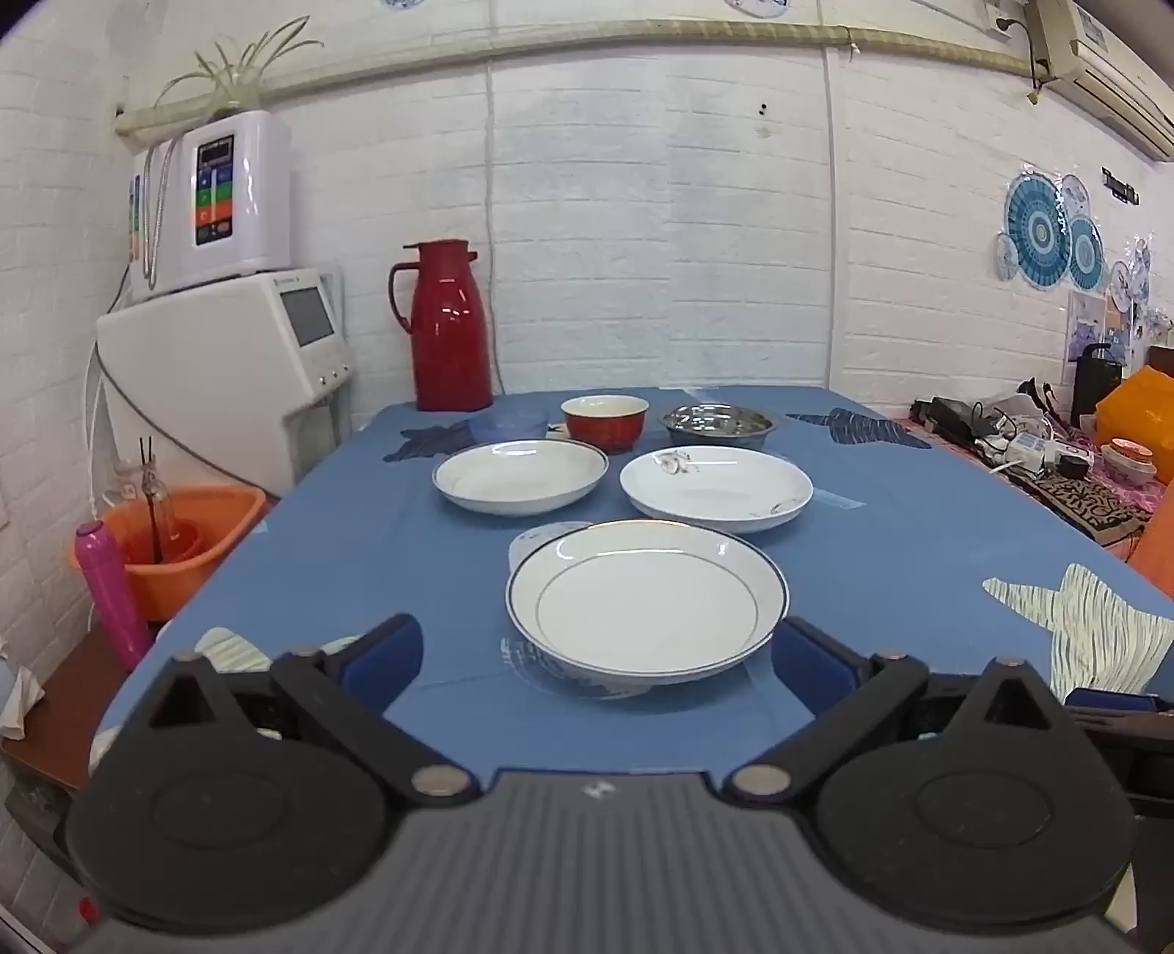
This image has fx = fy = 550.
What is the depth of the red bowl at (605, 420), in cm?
66.4
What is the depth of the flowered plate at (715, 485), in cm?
52.1
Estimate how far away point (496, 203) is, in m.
0.88
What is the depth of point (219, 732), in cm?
5.7
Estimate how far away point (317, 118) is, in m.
0.76
